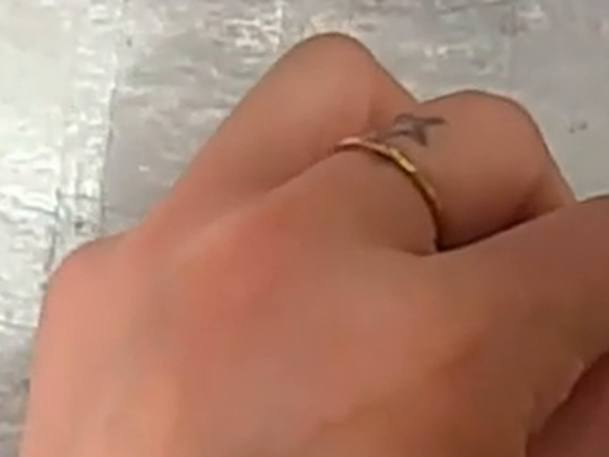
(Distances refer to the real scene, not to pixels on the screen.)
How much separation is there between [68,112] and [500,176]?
96 millimetres

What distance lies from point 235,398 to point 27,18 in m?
0.114

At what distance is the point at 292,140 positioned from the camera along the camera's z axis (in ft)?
0.588

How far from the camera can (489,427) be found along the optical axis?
14.7cm

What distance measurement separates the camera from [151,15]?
23.9cm

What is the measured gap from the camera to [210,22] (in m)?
0.240

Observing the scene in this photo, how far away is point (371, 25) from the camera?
24.0cm

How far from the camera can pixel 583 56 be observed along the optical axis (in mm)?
245

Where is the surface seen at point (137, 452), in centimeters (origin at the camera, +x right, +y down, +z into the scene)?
(-2.0, 2.7, 15.5)

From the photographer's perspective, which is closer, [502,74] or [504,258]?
[504,258]

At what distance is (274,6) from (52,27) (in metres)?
0.041

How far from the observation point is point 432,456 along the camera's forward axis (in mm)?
145

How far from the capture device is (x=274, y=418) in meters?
0.147

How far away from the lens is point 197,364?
0.154 metres

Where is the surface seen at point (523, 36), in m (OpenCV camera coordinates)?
(0.041, -0.036, 0.244)

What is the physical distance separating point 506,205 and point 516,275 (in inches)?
0.96

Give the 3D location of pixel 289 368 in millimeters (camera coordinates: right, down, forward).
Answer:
(-2, 16, 147)

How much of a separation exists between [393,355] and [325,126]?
5.0cm
